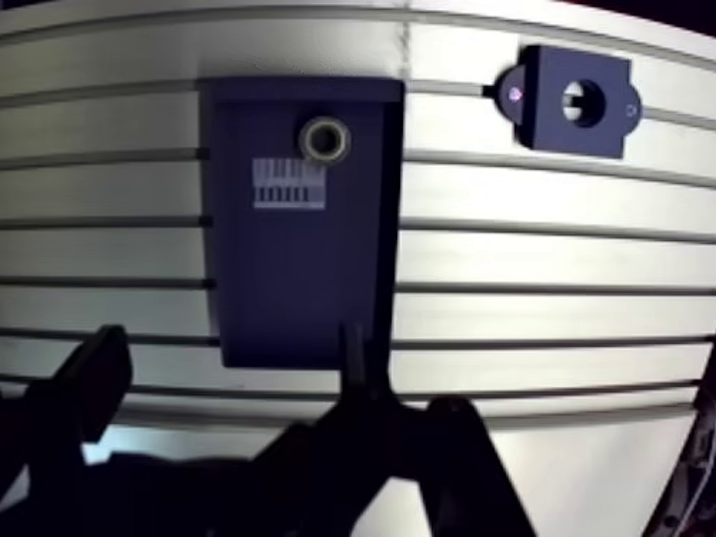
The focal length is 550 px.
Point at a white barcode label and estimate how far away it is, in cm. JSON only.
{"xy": [289, 177], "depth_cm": 37.6}
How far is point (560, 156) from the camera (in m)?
0.377
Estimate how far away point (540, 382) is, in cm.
45.0
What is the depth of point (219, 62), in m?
0.351
